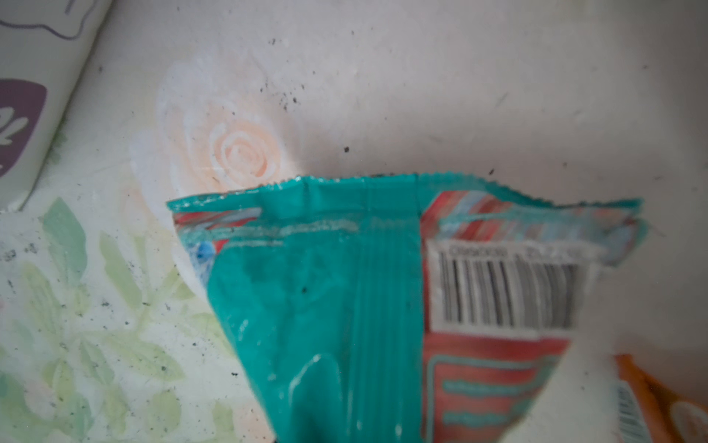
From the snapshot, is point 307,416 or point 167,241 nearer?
point 307,416

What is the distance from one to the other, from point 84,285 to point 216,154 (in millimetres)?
126

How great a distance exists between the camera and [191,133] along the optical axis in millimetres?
118

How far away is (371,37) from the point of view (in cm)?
9.6

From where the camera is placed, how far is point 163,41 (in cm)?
11.0

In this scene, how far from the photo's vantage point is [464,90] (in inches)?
3.73

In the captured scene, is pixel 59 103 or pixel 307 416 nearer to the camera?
pixel 307 416

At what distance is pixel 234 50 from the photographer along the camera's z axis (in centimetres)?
10.6

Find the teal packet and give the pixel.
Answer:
(325,306)

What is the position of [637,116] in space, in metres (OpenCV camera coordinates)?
(0.103, -0.039, 0.088)

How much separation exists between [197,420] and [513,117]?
0.787 feet

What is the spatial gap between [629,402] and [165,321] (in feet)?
0.776

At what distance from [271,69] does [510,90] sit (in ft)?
0.312

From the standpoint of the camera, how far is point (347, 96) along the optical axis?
0.102m

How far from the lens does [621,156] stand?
0.299 feet

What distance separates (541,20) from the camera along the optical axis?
3.38 inches

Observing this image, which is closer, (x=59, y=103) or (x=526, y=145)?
(x=526, y=145)

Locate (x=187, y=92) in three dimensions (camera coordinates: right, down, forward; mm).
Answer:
(-73, -61, 113)
